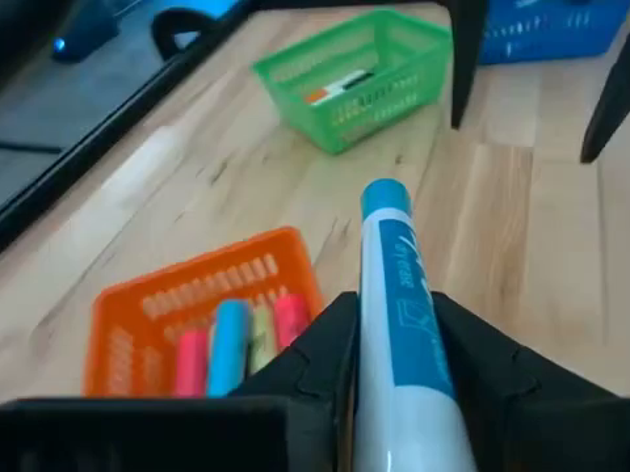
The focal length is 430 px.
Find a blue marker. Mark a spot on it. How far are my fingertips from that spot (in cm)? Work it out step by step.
Where the fingertips would meet: pixel (395, 314), depth ≈ 11.0 cm
Blue marker: pixel (226, 371), depth ≈ 20.5 cm
Ahead = object depth − fingertip depth = 20.5 − 11.0 = 9.5 cm
Right of the fingertips ≈ -7.3 cm
Down from the fingertips ≈ 4.5 cm
Total distance = √(ahead² + right² + down²) = √(9.5² + (-7.3)² + 4.5²) = 12.8 cm
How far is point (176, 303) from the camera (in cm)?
23.5
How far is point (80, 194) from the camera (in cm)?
38.6
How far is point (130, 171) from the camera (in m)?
0.40
